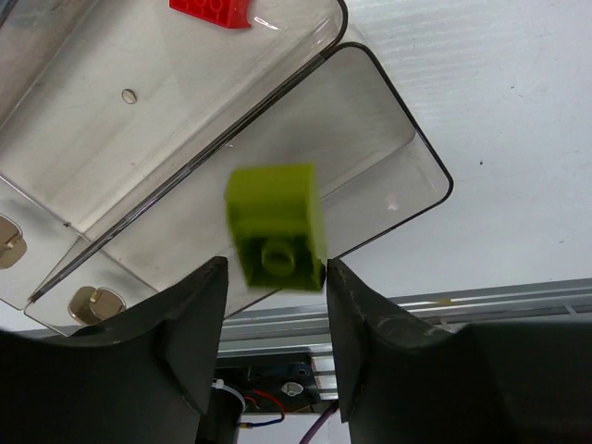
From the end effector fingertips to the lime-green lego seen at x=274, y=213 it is 0.9 inches.
